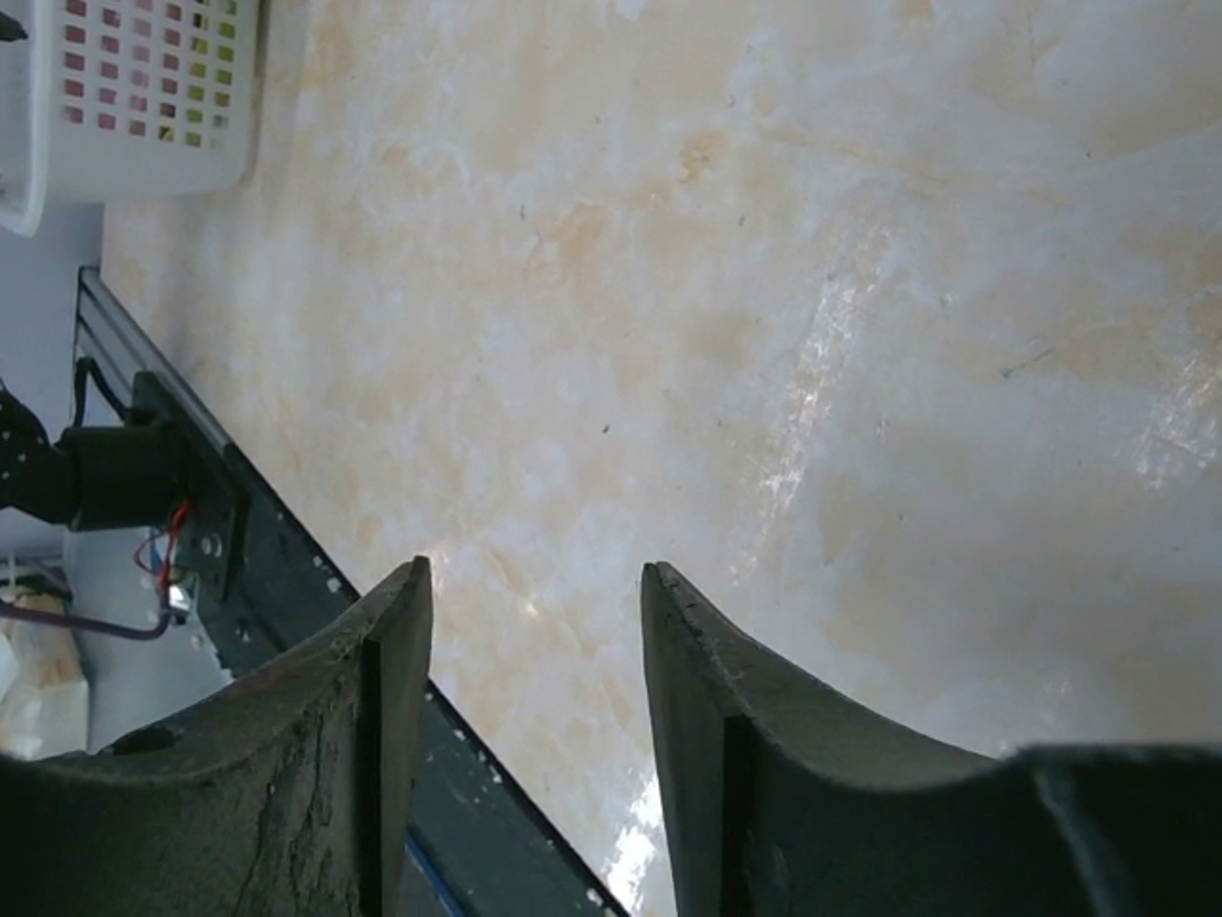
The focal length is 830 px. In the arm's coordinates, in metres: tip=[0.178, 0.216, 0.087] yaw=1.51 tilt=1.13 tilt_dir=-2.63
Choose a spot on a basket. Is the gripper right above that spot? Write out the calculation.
Basket: at (104, 106)
Where the gripper would land: (781, 549)
Gap right in the picture ≈ -0.282 m
Gap up in the picture ≈ 0.173 m
Picture right, in the arm's axes = (cos(yaw), sin(yaw)) = (cos(1.51), sin(1.51)) = (0.061, 0.998)
Picture up, in the arm's axes = (-sin(yaw), cos(yaw)) = (-0.998, 0.061)
Move = gap right × picture right + gap up × picture up = -0.282 × (0.061, 0.998) + 0.173 × (-0.998, 0.061) = (-0.190, -0.271) m
Target = tip + move = (0.178, 0.216) + (-0.190, -0.271) = (-0.012, -0.055) m
Length of the move = √((-0.190)² + (-0.271)²) = 0.331 m
Lined up (within 0.02 m)? 0.331 ≥ 0.02, so no
